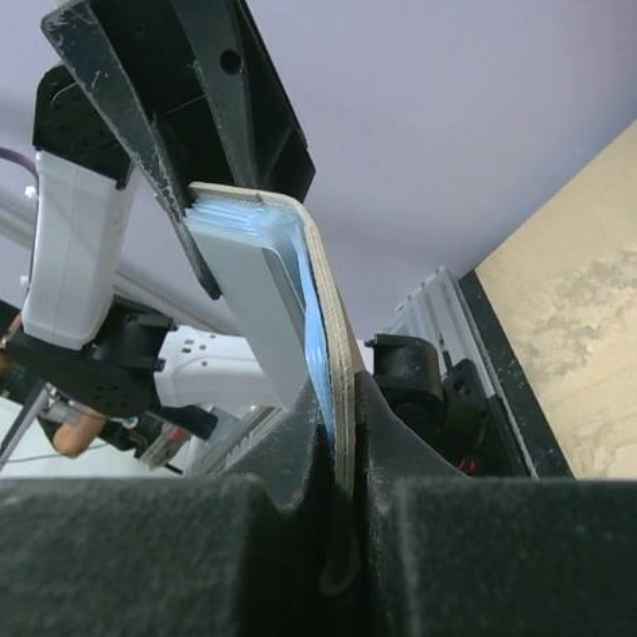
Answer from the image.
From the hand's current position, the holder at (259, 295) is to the left.
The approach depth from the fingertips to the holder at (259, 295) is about 3.4 centimeters.
